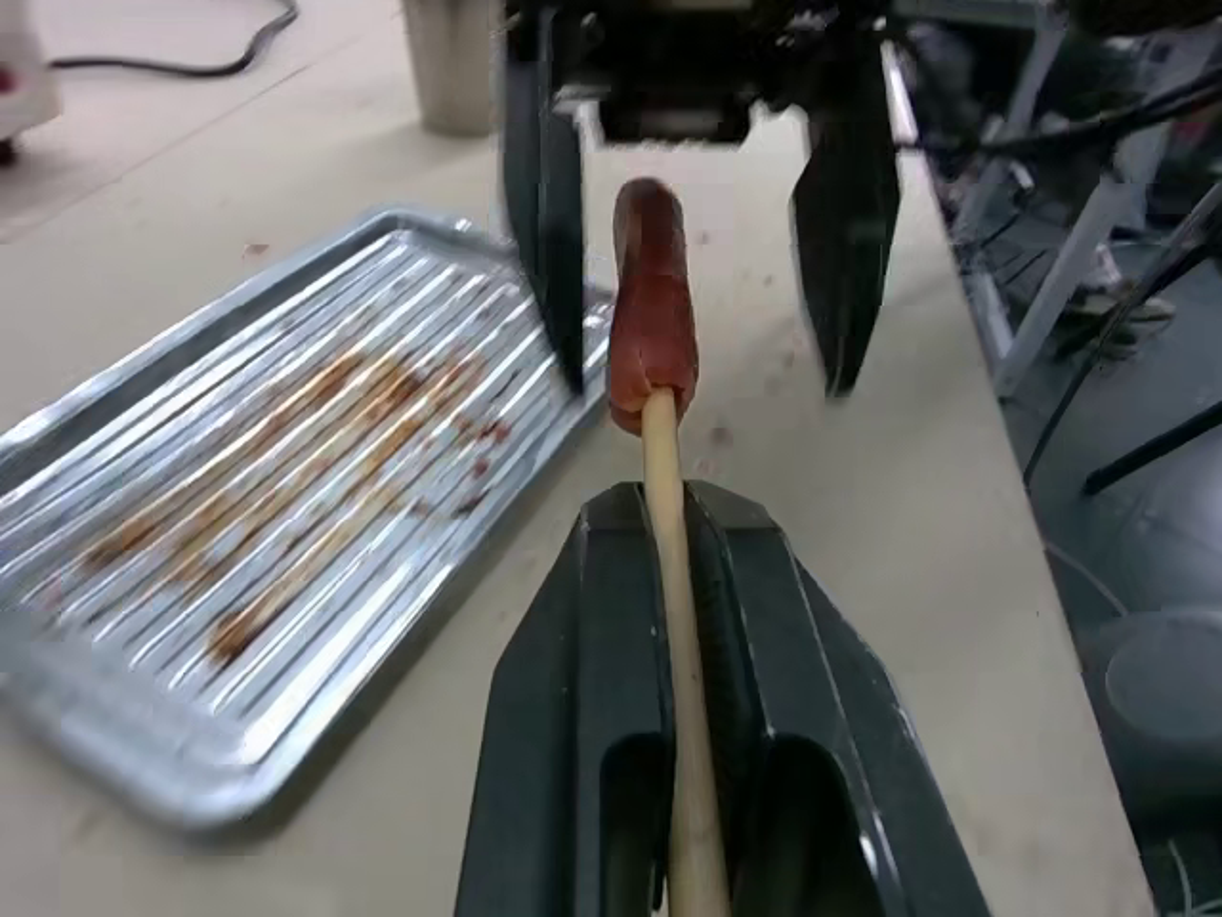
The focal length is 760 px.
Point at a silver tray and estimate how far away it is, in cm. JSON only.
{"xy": [239, 516], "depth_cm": 21.4}
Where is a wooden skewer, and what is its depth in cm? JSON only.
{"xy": [697, 889], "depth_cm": 6.3}
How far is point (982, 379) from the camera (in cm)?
29.4
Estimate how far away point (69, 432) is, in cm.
22.7
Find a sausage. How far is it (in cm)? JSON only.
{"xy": [652, 354], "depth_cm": 12.8}
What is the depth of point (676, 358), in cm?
12.9
